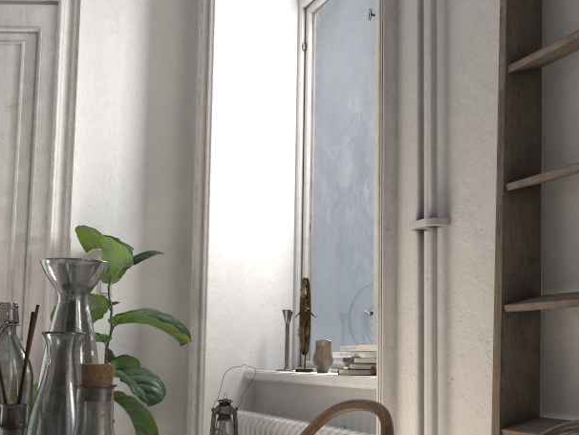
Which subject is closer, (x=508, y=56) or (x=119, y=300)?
(x=508, y=56)

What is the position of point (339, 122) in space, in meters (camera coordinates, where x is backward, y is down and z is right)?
(-4.08, -0.45, 0.24)

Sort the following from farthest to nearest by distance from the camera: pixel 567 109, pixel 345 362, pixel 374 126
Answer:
pixel 374 126 → pixel 345 362 → pixel 567 109

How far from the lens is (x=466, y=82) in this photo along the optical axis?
2153 millimetres

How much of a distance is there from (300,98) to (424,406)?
253cm

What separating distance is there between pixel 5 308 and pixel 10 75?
3386 millimetres

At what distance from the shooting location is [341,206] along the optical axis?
3.98 metres

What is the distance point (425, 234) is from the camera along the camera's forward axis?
2275mm

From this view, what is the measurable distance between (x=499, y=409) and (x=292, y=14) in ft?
10.5

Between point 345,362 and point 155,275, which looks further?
point 155,275

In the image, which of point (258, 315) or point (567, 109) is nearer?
point (567, 109)

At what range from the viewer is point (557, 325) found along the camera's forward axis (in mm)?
1751

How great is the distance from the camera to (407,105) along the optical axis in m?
2.43

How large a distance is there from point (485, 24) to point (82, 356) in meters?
1.28

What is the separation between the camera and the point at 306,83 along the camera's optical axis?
4.46 metres

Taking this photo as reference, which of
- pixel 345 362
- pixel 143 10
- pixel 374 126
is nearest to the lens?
pixel 345 362

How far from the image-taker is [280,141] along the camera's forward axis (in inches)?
174

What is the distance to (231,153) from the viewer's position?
430 centimetres

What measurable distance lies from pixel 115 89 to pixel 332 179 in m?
1.28

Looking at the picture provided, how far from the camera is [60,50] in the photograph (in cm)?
441

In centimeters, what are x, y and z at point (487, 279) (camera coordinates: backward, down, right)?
(-199, 15, 47)

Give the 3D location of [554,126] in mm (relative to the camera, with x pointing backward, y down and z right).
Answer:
(-1819, -194, 569)

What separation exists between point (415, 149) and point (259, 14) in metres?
2.33
